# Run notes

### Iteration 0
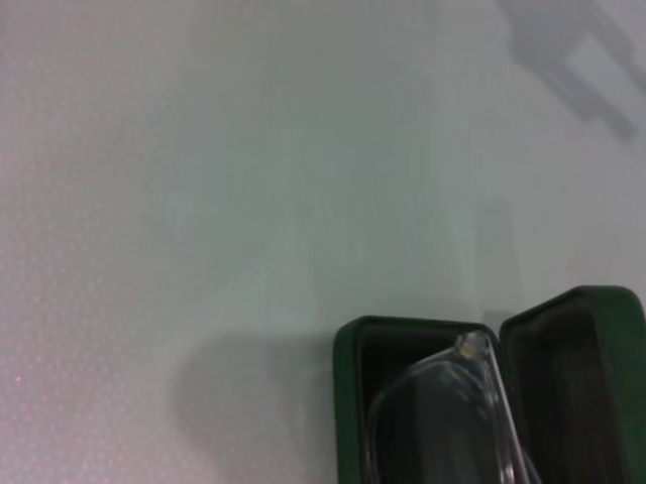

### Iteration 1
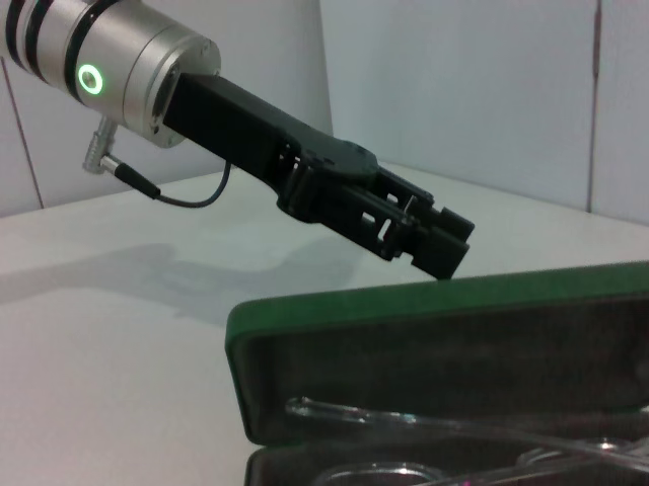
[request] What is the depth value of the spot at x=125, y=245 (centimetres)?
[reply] 53 centimetres
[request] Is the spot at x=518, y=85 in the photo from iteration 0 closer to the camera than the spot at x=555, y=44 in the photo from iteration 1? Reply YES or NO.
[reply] YES
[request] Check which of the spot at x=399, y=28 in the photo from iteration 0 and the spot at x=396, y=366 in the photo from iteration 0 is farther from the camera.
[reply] the spot at x=399, y=28 in the photo from iteration 0
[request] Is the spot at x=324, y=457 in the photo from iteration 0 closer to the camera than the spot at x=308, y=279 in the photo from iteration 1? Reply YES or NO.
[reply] YES
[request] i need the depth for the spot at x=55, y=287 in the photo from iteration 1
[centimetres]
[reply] 45 centimetres
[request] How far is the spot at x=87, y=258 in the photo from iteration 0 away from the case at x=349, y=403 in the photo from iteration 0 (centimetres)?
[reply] 10 centimetres
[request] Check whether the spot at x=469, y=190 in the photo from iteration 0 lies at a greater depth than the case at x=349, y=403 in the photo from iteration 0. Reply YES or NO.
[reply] YES
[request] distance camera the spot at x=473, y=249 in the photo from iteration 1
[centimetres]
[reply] 47 centimetres
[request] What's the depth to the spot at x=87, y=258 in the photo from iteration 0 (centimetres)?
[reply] 19 centimetres
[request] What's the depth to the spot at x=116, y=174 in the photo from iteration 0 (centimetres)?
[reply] 20 centimetres
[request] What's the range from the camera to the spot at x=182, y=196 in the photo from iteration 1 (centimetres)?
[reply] 66 centimetres
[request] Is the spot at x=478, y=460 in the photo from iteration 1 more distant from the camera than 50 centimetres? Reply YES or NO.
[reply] NO
